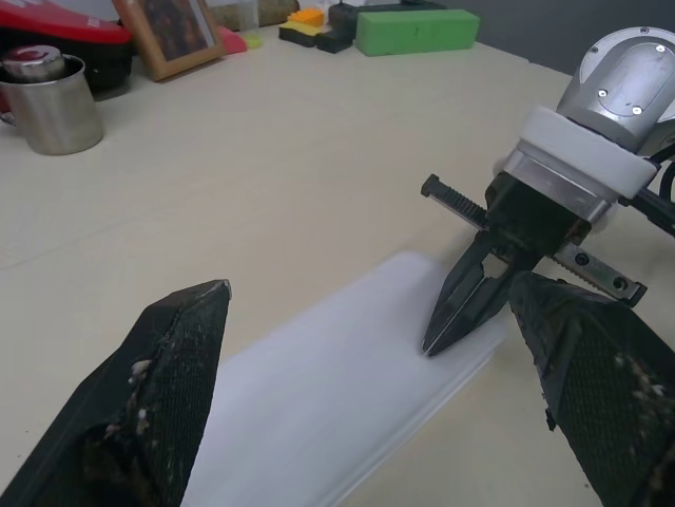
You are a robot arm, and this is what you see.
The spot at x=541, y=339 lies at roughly 3.4 inches from the camera.
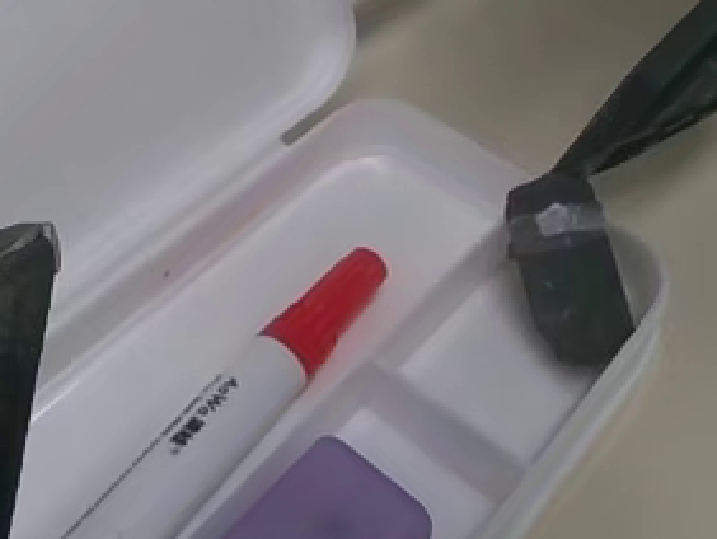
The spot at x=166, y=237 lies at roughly 9.0 inches from the camera.
